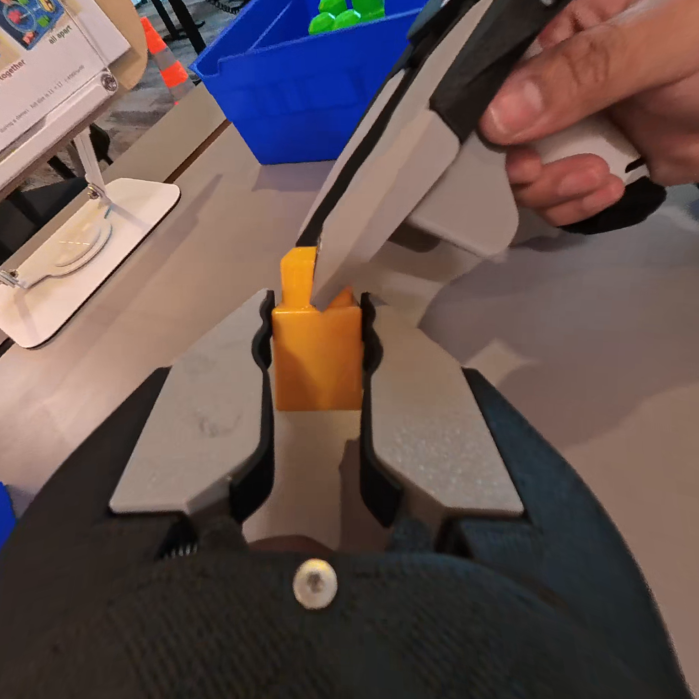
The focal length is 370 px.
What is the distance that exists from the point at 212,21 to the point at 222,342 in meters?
4.89

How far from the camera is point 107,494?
0.06 m

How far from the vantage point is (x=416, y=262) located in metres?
0.25

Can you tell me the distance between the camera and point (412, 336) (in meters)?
0.11

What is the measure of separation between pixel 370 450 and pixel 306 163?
341mm

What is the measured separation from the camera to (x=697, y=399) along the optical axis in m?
0.17

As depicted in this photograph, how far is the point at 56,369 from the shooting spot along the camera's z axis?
11.70 inches

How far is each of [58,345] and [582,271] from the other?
40.7 centimetres

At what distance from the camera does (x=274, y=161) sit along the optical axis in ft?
1.16

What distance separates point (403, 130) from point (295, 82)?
0.744 feet

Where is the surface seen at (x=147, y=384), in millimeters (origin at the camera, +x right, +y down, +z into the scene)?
(-49, 8, 85)

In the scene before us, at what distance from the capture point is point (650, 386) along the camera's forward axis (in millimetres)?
177

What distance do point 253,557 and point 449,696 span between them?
0.091ft

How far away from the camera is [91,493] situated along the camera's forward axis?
6.3cm

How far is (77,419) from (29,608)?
10.49 inches

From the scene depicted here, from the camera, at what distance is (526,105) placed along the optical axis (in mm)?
110

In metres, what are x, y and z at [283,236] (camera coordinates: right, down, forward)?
(-0.057, -0.096, 0.300)

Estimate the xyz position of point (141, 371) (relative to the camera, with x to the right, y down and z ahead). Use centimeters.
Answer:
(-15.9, 1.5, 26.9)
